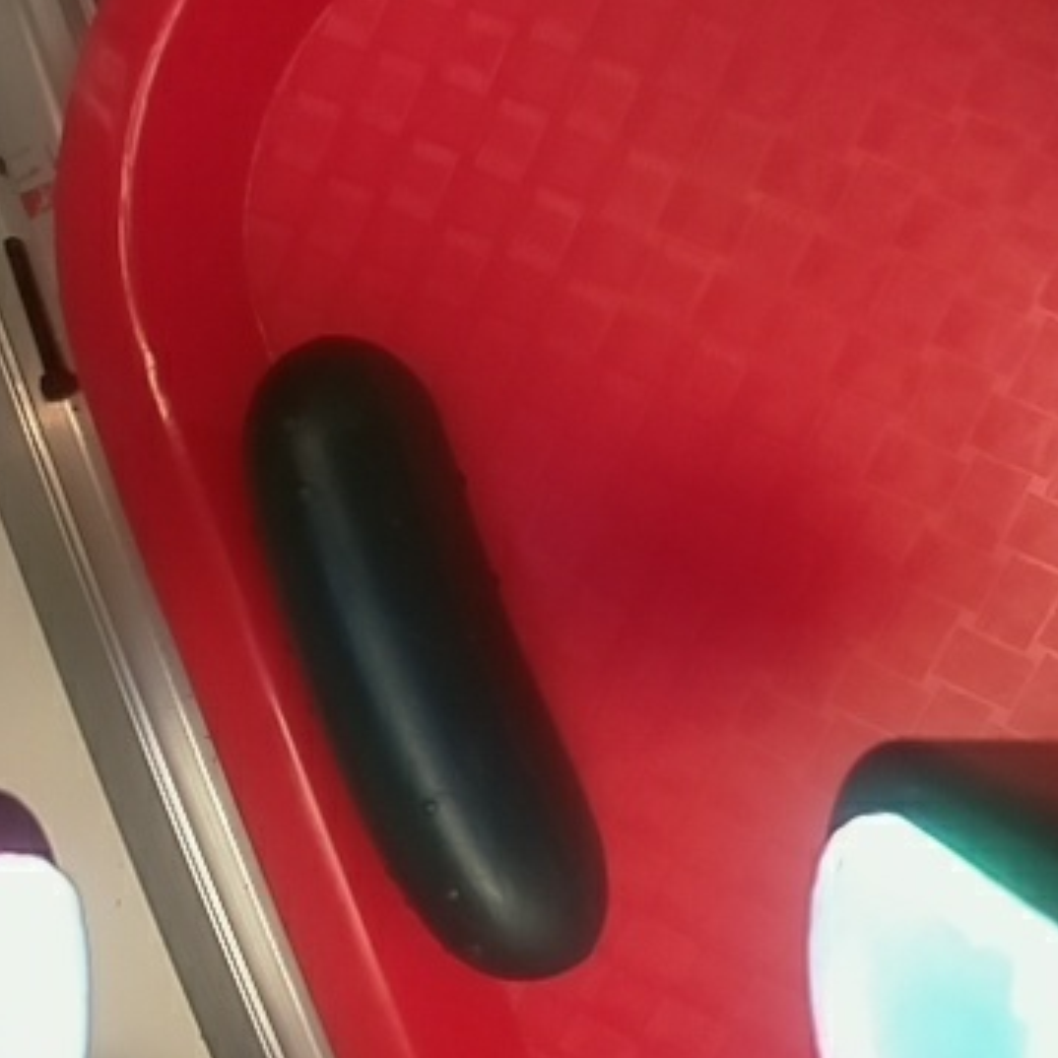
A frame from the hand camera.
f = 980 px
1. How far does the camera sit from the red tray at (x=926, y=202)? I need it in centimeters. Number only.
11
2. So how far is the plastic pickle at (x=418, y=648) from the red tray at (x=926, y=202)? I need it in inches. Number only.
3
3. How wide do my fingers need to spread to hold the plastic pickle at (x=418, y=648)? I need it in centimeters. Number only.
2
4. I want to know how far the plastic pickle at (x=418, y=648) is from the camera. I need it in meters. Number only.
0.10
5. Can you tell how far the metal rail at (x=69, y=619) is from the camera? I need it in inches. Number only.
5
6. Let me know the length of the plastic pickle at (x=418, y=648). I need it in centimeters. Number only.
7
